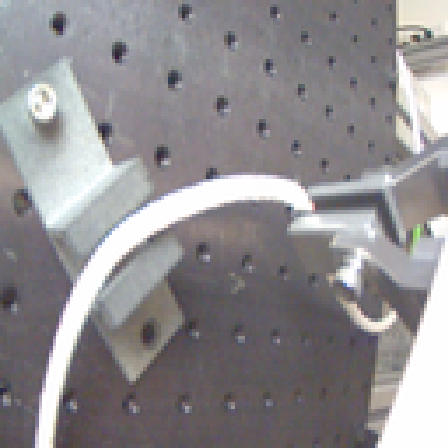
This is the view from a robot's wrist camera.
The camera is 12.6 centimeters above the work surface.
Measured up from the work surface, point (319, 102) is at 0.0 centimeters.
